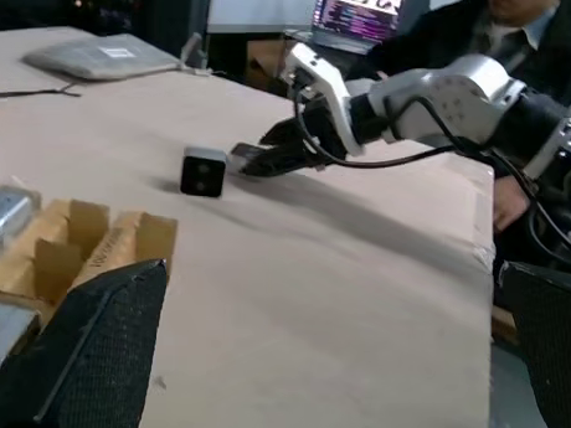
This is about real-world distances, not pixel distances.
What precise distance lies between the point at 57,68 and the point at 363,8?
1260 mm

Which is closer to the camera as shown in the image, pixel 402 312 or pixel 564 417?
pixel 564 417

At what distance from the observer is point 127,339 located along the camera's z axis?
7.8cm

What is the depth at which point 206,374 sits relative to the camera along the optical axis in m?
0.270

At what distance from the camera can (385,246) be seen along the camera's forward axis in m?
0.444

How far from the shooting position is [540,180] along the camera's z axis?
40.6cm

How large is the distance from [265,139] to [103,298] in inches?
16.71

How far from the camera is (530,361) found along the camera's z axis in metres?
0.090

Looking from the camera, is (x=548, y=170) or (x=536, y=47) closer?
(x=548, y=170)

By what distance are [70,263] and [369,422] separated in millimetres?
188

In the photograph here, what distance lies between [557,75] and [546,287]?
106.2cm

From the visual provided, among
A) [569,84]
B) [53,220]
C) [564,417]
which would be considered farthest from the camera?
[569,84]

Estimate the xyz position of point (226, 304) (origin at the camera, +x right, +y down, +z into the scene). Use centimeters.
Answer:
(-3.9, 6.1, 32.6)

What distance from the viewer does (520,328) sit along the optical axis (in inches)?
3.74

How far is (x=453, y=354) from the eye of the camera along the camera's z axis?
1.094 ft

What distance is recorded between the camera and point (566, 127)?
0.384 metres

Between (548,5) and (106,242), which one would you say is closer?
(106,242)

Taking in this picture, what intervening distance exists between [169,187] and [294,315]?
7.50 inches

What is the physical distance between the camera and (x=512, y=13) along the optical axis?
3.491 feet

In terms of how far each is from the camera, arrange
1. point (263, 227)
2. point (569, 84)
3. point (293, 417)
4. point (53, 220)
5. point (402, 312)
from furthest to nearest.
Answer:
1. point (569, 84)
2. point (263, 227)
3. point (402, 312)
4. point (53, 220)
5. point (293, 417)

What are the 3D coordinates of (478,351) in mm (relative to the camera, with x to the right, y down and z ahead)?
(137, 98, 341)

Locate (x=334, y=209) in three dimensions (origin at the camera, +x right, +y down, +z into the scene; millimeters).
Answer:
(48, -4, 486)

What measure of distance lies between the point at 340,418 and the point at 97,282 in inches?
8.57
